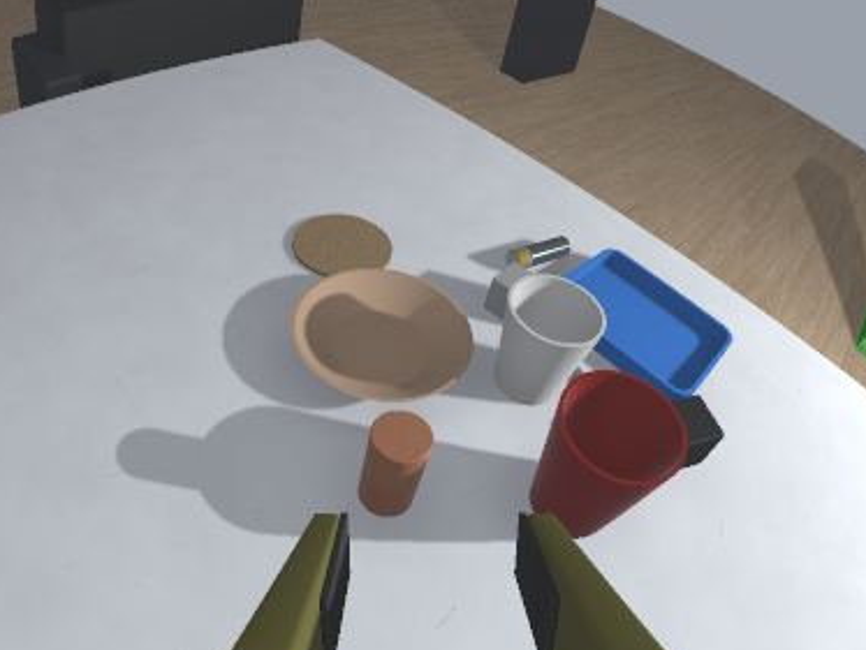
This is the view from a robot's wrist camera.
What's the approach distance from the fingertips to the cup at pixel (556,318)? Give it in cm. Roughly is fine. roughly 36 cm
What planar move lines the claw up with the block at pixel (501,287), no forward motion? Give it in cm. Roughly is fine. 7 cm to the right, then 2 cm up
Would the gripper still be short of the cylinder after advancing 13 cm in the direction it points? (yes/no) yes
Measured only along the gripper's pointing direction, how far away from the fingertips is the cup at pixel (614,442)? Give it in cm. Roughly is fine. roughly 28 cm
Looking at this frame, should the TCP go left to align with the cup at pixel (614,442)? (yes/no) no
Camera view: the cup at pixel (556,318) left or right of the gripper? right
